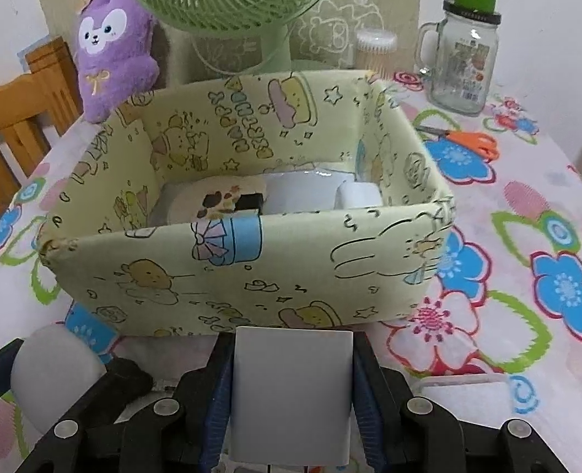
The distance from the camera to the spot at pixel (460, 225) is 25.4 centimetres.
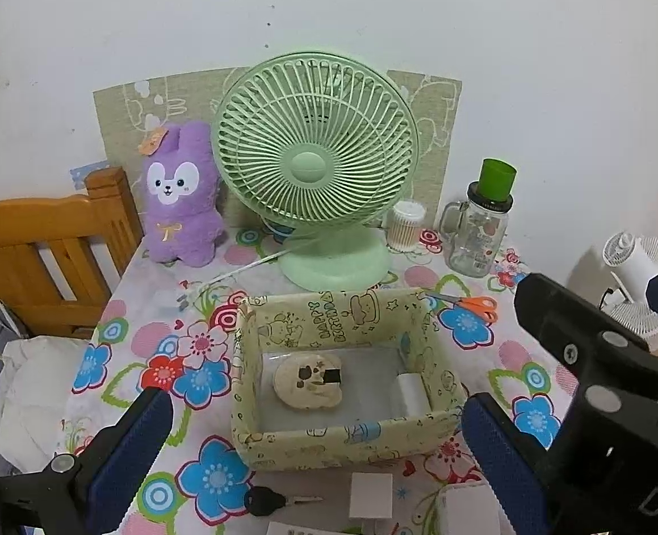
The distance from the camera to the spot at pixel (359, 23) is 42.3 centimetres.
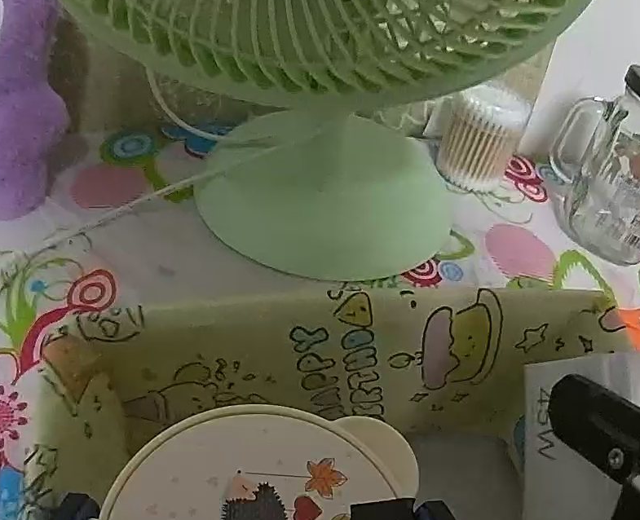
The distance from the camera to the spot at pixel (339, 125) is 30.0 centimetres.
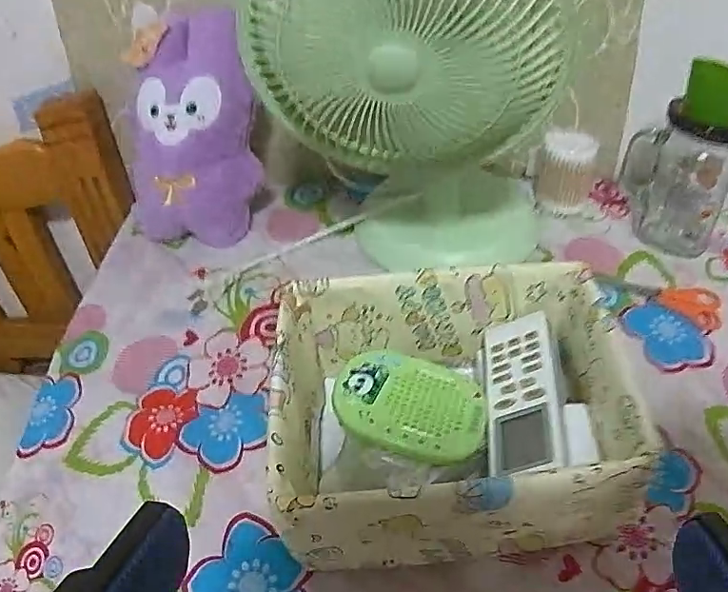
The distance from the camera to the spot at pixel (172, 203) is 54.5 centimetres.
